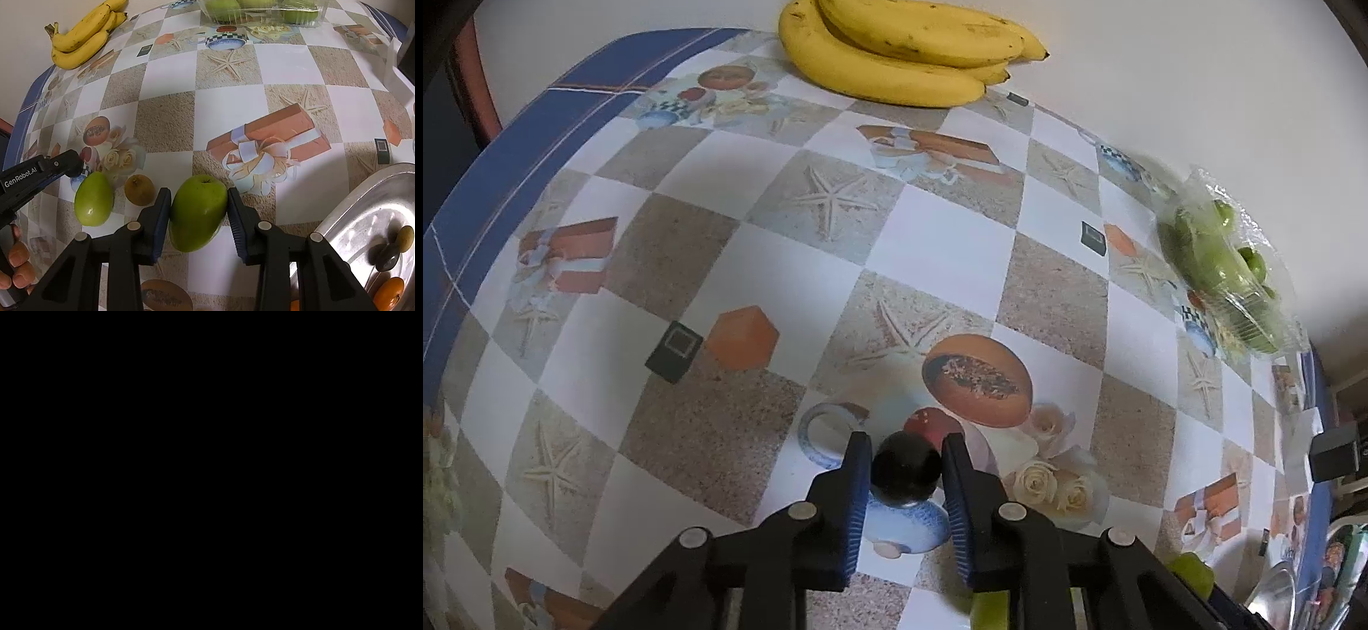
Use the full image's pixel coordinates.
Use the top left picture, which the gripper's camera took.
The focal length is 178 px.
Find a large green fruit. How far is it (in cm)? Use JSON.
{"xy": [198, 213], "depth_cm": 9.8}
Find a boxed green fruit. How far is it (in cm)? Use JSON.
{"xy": [261, 2], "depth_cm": 14.5}
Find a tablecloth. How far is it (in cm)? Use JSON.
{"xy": [226, 110], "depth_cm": 15.2}
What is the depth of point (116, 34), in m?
0.284
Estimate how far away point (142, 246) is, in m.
0.068
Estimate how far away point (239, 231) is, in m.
0.082
